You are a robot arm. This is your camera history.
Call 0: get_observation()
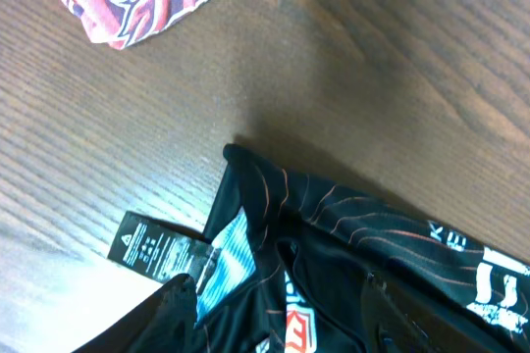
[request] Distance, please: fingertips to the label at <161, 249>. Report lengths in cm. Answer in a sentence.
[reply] The separation between the fingertips and the label at <161, 249> measures 11.1 centimetres.
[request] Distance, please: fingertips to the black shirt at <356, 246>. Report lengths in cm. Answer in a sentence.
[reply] Right now, the black shirt at <356, 246> is 10.6 centimetres from the gripper tips.
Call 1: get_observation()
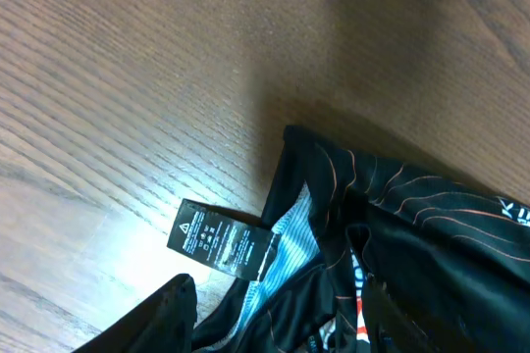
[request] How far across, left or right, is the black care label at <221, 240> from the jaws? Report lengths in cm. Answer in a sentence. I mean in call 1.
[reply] The arm's lateral step to align the jaws with the black care label at <221, 240> is 3.2 centimetres left.
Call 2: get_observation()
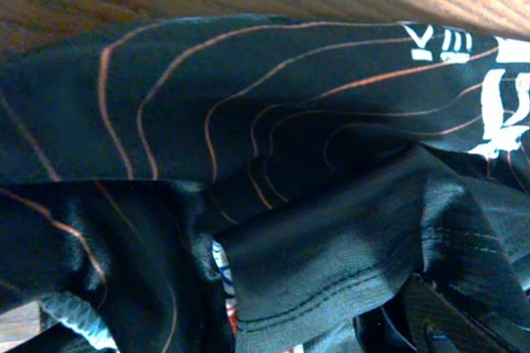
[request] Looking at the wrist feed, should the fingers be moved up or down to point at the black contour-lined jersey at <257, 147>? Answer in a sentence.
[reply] To point right at the black contour-lined jersey at <257, 147>, the image-frame shift for the gripper is up.
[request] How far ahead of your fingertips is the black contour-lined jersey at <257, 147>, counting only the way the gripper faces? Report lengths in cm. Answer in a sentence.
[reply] The along-axis distance from the fingertips to the black contour-lined jersey at <257, 147> works out to 1.4 centimetres.
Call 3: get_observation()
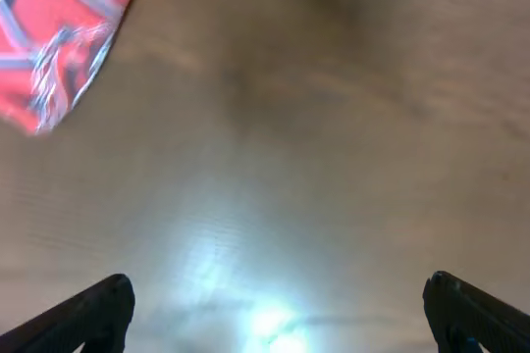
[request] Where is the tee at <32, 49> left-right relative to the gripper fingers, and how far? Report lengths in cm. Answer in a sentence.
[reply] The off-center distance of the tee at <32, 49> from the gripper centerline is 17.5 centimetres left.
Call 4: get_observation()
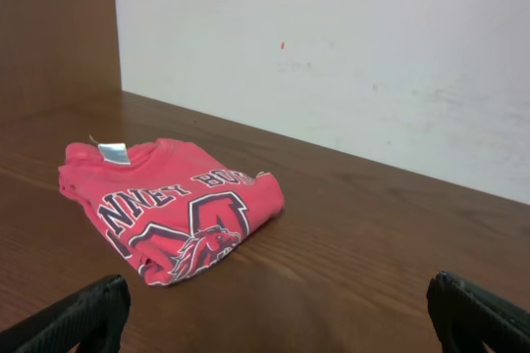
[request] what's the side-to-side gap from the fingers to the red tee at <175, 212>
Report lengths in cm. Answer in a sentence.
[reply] Centering the tool tip on the red tee at <175, 212> calls for a sideways translation of 10.9 centimetres left.
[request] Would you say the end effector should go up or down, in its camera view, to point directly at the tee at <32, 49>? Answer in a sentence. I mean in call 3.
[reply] Per the wrist feed, pointing the jaws at the tee at <32, 49> needs a move up.
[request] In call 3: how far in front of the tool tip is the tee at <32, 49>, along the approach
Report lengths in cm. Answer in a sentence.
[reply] Measured along the approach axis, the fingertips are short of the tee at <32, 49> by 16.9 centimetres.
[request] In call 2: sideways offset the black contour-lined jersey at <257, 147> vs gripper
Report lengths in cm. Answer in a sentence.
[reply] The side offset from the fingertips to the black contour-lined jersey at <257, 147> works out to 0.5 centimetres left.
